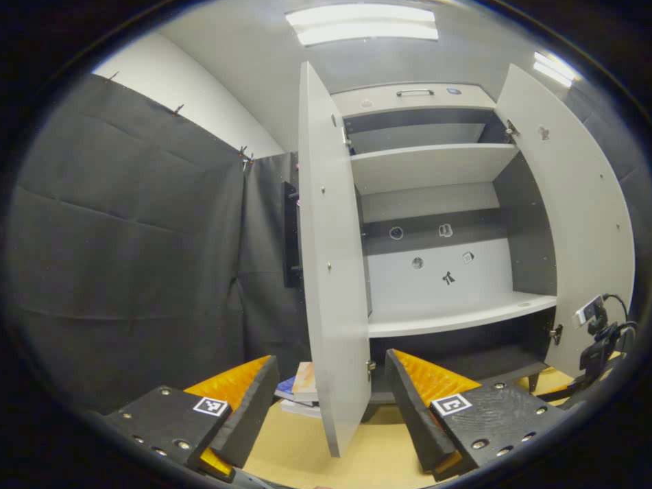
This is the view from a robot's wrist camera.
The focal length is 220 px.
- the spot at (238, 268) range from camera: 96.2cm.
- viewer distance to the spot at (451, 298): 56.3cm.
- Euclidean distance the spot at (449, 247) to the spot at (411, 247): 12.4cm.
- the spot at (265, 362) range from camera: 13.0cm.
